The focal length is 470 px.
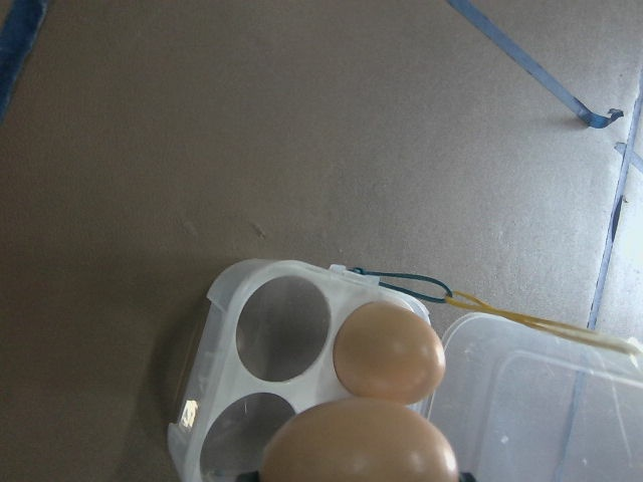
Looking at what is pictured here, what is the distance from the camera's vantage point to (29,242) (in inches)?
6.48

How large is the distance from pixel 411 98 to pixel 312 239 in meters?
0.10

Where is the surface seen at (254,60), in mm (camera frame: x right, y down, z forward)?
(-30, -81, 206)

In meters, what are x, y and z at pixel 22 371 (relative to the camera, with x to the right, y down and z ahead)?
(-0.106, 0.045, 0.165)

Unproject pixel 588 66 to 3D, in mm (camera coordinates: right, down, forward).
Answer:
(198, -131, 345)

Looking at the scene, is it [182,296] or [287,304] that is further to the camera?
[287,304]

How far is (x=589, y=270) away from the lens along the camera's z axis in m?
0.36

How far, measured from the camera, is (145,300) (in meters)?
0.19

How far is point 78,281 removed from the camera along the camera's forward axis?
0.17 metres

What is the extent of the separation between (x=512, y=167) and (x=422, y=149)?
80 mm

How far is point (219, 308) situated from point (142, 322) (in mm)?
33

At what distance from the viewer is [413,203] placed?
0.26 m

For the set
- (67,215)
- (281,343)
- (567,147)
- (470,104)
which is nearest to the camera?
(67,215)

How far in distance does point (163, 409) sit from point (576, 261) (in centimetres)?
30.4

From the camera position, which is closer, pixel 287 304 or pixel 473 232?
pixel 287 304

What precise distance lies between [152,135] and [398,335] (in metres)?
0.13

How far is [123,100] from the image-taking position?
0.18m

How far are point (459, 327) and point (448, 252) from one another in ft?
0.21

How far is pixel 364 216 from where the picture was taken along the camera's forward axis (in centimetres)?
24.2

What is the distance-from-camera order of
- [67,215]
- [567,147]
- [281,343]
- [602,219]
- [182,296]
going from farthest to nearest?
[602,219]
[567,147]
[281,343]
[182,296]
[67,215]

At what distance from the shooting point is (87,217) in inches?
6.85

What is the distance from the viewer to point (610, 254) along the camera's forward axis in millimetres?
375

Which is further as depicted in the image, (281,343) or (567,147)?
(567,147)
